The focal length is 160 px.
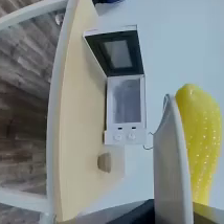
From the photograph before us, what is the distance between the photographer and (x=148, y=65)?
1.456 metres

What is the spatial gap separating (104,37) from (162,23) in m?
1.225

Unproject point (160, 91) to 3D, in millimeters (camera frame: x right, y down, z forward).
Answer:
(433, -190, 1373)

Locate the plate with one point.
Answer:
(173, 181)

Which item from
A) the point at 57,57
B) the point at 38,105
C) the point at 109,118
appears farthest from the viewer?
the point at 38,105

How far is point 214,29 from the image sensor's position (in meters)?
1.358

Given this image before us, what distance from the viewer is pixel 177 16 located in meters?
1.496

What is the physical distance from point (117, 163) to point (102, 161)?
36.3 cm

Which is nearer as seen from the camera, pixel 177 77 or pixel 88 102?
pixel 88 102

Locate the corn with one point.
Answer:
[200, 137]

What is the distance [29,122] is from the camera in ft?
4.032

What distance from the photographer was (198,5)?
1465 millimetres

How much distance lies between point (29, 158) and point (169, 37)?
1658 millimetres

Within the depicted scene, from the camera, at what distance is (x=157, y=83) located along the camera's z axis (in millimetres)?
1397

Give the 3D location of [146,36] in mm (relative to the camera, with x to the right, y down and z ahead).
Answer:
(331, -792, 1528)

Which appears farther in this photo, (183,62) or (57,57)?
(183,62)

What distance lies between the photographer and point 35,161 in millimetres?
1216

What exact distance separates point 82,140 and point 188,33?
1.508 m

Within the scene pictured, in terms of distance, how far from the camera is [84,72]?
0.680 m
